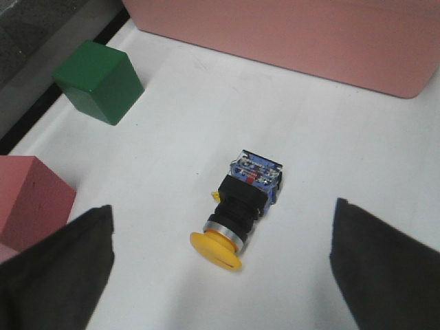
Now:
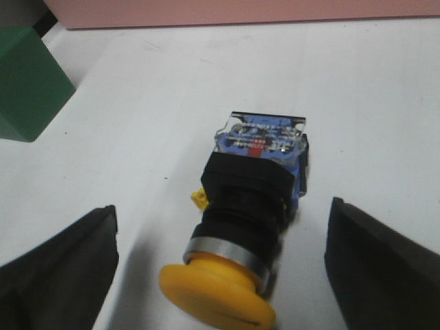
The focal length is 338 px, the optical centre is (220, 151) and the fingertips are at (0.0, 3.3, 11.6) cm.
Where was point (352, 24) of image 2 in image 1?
[342, 86]
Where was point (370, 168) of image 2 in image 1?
[315, 196]
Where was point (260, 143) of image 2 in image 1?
[254, 175]
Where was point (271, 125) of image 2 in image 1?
[262, 165]
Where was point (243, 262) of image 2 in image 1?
[230, 238]
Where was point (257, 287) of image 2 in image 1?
[235, 250]
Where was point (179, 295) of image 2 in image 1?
[199, 245]
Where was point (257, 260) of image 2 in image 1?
[238, 238]
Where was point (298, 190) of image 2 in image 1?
[270, 202]
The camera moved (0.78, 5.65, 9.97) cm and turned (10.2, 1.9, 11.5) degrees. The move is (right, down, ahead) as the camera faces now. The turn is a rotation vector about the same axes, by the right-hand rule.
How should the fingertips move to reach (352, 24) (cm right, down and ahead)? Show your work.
Same point in image 1: (342, 86)
Lens distortion: small
With the camera's turn undone = (342, 86) rotated by (-10.2, -1.9, -11.5) degrees = (318, 126)
Parallax in y = 126 - 24 = 102 px
Pixels from centre = 126 - 151 = -25 px
Depth = (focal length * move down - pixels from centre * move ahead) / parallax = (338 * 5.65 - (-25) * 9.97) / 102 = (1909.7 - (-249.25)) / 102 = 2158.95 / 102 = 21.2 cm
Right of the camera = (x - centre x) * depth / focal length = (352 - 220) * 21.2 / 338 = 8.3 cm
Down from the camera = (y - centre y) * depth / focal length = (24 - 151) * 21.2 / 338 = -8.0 cm
From the fingertips = (right, down, depth) - fingertips = (8.3, -8.0, 21.2) - (0.0, 3.3, 11.6) = (8.3, -11.3, 9.6) cm
Would the fingertips close on that exact spot? no
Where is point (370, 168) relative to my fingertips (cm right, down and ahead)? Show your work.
Same point in image 1: (315, 196)
Lens distortion: small
With the camera's turn undone = (315, 196) rotated by (-10.2, -1.9, -11.5) degrees = (320, 239)
Parallax in y = 239 - 168 = 71 px
Pixels from centre = 239 - 151 = 88 px
Depth = (focal length * move down - pixels from centre * move ahead) / parallax = (338 * 5.65 - 88 * 9.97) / 71 = (1909.7 - 877.36) / 71 = 1032.34 / 71 = 14.5 cm
Right of the camera = (x - centre x) * depth / focal length = (370 - 220) * 14.5 / 338 = 6.4 cm
Down from the camera = (y - centre y) * depth / focal length = (168 - 151) * 14.5 / 338 = 0.7 cm
From the fingertips = (right, down, depth) - fingertips = (6.4, 0.7, 14.5) - (0.0, 3.3, 11.6) = (6.4, -2.6, 2.9) cm
Would the fingertips close on that exact spot? no
